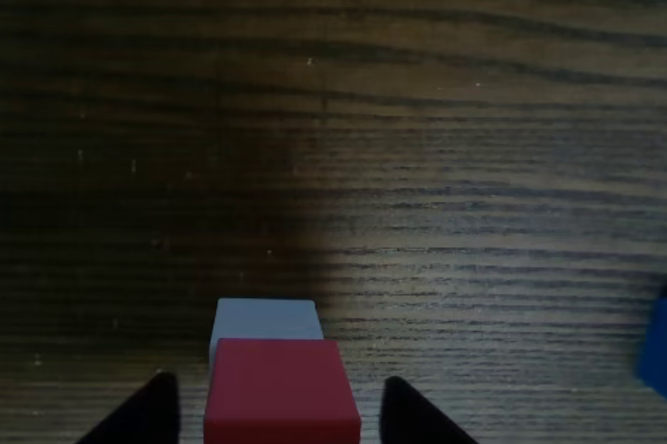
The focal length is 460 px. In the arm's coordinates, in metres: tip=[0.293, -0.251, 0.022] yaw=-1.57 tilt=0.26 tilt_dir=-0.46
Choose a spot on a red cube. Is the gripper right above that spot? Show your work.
Red cube: pixel (283, 417)
Going straight down, the gripper lands at: (275, 404)
Error right in the image ≈ 0.000 m
Error up in the image ≈ 0.010 m (measured in the arm's xy plane; from this camera angle, the point appears below the landing spot)
Image right, in the arm's axes = (cos(yaw), sin(yaw)) = (cos(-1.57), sin(-1.57)) = (0.001, -1.000)
Image up, in the arm's axes = (-sin(yaw), cos(yaw)) = (1.000, 0.001)
Move = error right × image right + error up × image up = 0.000 × (0.001, -1.000) + 0.010 × (1.000, 0.001) = (0.010, 0.000) m
Goal = tip + move = (0.293, -0.251) + (0.010, 0.000) = (0.303, -0.251) m
Length of the move = √(0.010² + 0.000²) = 0.010 m
Lined up (within 0.02 m)? 0.010 < 0.02, so yes
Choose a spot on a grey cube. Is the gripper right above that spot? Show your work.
Grey cube: pixel (266, 318)
Going straight down, the gripper lands at: (275, 404)
Error right in the image ≈ -0.002 m
Error up in the image ≈ 0.011 m
Image right, in the arm's axes = (cos(yaw), sin(yaw)) = (cos(-1.57), sin(-1.57)) = (0.001, -1.000)
Image up, in the arm's axes = (-sin(yaw), cos(yaw)) = (1.000, 0.001)
Move = error right × image right + error up × image up = -0.002 × (0.001, -1.000) + 0.011 × (1.000, 0.001) = (0.011, 0.002) m
Goal = tip + move = (0.293, -0.251) + (0.011, 0.002) = (0.304, -0.249) m
Length of the move = √(0.011² + 0.002²) = 0.011 m
Lined up (within 0.02 m)? 0.011 < 0.02, so yes
